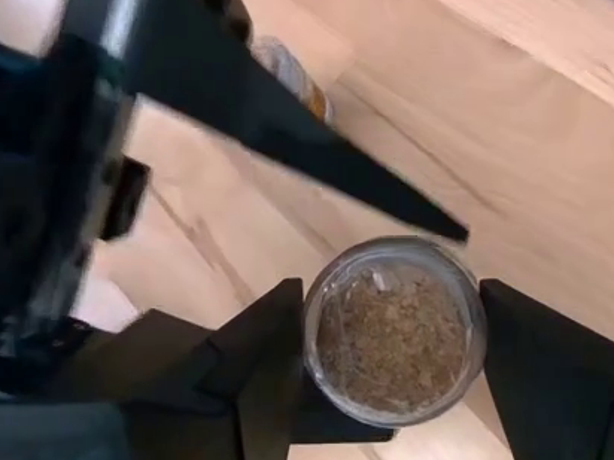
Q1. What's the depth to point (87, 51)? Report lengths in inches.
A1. Around 3.9in

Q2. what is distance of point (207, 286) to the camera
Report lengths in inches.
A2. Around 10.3in

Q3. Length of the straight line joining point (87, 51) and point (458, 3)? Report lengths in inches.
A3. Around 8.2in

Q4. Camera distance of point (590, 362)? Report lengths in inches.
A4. Around 2.5in

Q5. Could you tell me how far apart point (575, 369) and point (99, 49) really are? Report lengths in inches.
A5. Around 4.0in

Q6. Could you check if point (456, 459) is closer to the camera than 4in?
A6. No

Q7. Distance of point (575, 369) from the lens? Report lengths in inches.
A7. Around 2.4in

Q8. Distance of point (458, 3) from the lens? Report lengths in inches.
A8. Around 9.6in

